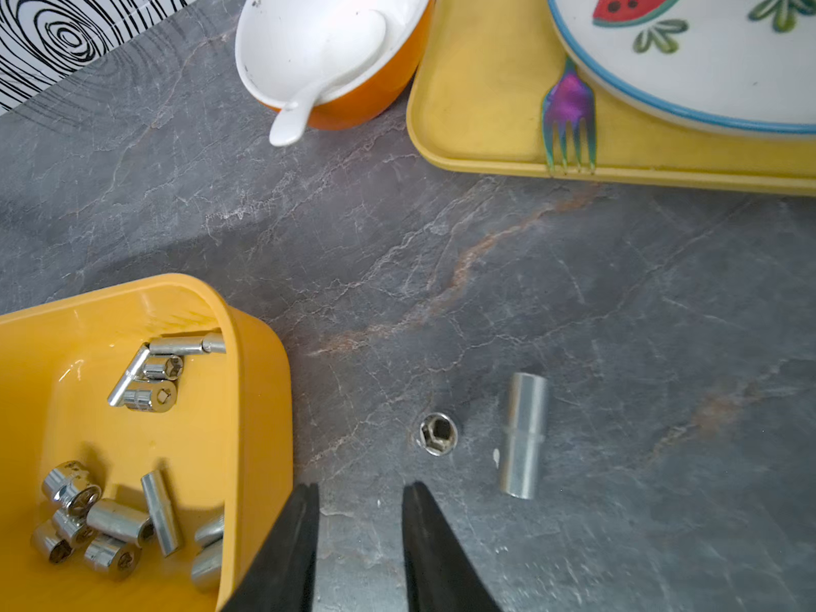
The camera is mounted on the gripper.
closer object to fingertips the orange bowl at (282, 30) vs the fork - The fork.
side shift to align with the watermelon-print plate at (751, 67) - 16.3 cm right.
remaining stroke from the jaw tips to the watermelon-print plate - 10.8 cm.
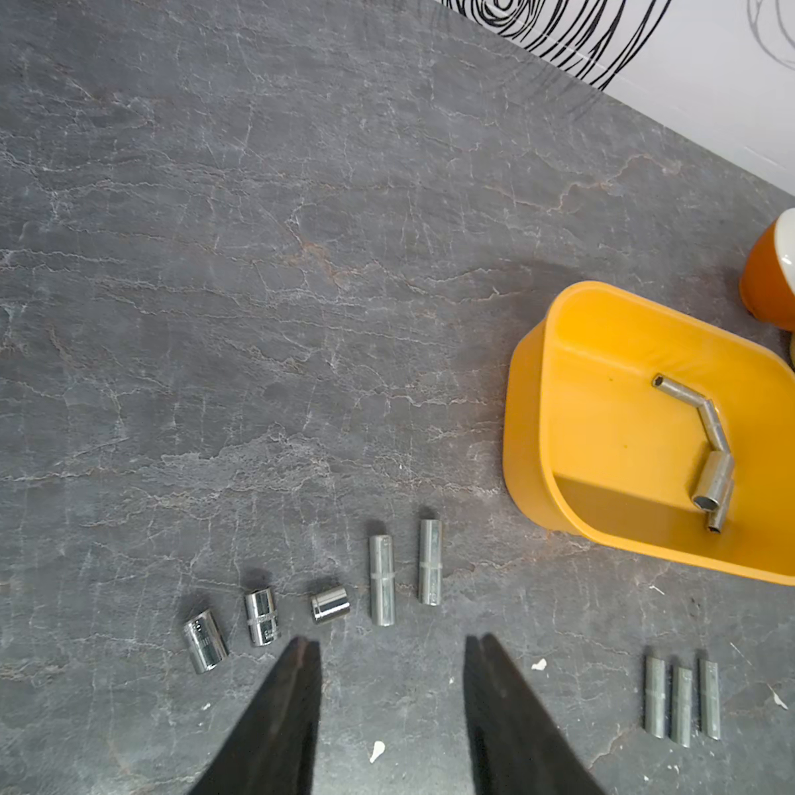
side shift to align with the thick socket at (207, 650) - 9.6 cm left.
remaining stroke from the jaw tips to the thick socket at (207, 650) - 9.0 cm.
